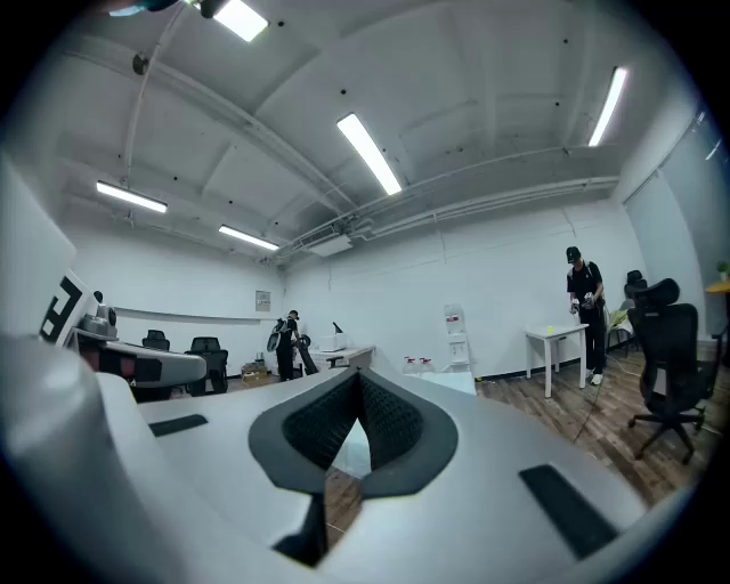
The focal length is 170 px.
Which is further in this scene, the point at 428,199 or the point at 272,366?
the point at 272,366

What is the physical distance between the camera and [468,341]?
2396 mm

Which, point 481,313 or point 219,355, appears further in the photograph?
point 481,313

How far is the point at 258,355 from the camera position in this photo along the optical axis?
3775 millimetres

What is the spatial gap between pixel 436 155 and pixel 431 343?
3.151m

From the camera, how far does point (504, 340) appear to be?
2115 millimetres

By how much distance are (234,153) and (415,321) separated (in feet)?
12.336

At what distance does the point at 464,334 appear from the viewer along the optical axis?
2290mm

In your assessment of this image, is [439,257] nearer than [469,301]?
No

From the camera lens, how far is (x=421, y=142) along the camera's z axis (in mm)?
2086

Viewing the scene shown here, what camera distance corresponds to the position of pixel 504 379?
6.561 ft

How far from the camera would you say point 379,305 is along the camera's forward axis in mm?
3265

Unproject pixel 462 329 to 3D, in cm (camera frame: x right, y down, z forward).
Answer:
(154.4, 64.5, 239.0)

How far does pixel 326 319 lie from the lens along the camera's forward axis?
3834 mm

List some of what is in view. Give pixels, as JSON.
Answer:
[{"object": "cloth", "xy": [348, 457]}]

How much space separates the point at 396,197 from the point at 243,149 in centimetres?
245.2

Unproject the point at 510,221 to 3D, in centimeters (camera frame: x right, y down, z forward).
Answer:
(251.1, -110.6, 228.0)

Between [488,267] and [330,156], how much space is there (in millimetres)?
2970
